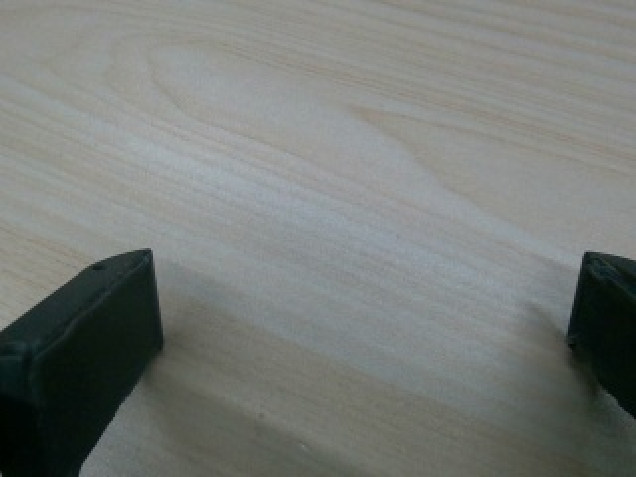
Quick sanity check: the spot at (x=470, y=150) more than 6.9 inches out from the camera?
no

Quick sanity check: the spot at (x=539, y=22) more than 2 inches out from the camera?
yes

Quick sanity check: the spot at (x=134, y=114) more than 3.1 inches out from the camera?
yes

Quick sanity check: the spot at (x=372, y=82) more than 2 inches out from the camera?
yes

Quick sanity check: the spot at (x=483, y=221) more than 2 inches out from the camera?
yes

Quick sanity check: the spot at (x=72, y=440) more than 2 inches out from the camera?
yes

